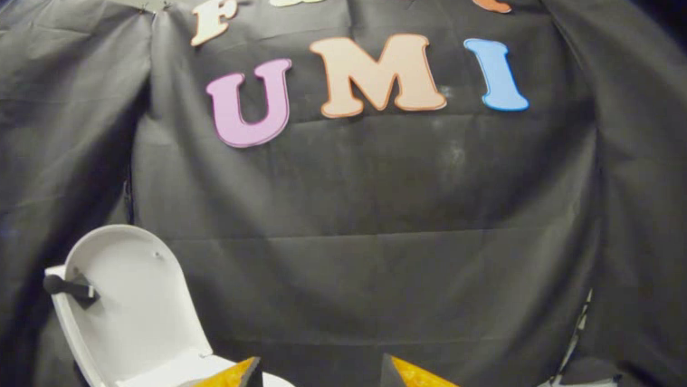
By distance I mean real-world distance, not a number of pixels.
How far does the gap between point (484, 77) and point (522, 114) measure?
0.523 ft

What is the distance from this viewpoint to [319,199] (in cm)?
79.3

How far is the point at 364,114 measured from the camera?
2.549 feet

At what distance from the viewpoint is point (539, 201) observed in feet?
2.315

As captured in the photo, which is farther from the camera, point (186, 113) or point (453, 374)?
point (186, 113)

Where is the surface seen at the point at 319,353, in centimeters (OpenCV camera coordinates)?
(-6.8, 53.1, 74.9)

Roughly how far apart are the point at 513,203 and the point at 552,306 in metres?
0.371

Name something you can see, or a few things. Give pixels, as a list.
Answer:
- black handle (70, 289)

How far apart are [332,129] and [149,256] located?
1.983 feet

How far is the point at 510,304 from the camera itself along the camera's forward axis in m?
0.680

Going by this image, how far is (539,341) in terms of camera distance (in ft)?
2.089

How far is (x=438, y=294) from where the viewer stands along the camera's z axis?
0.725m

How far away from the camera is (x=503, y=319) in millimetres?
673

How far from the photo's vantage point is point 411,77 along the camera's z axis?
2.460 ft

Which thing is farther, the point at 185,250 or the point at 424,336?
the point at 185,250

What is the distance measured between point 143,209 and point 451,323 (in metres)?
1.067

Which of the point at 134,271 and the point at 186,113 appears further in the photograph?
the point at 186,113

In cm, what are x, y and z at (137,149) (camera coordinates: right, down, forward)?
(-72.0, -21.8, 86.7)
